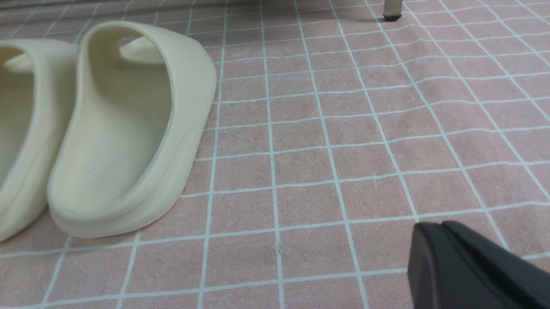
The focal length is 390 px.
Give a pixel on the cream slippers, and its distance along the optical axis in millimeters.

(x=124, y=128), 331 millimetres

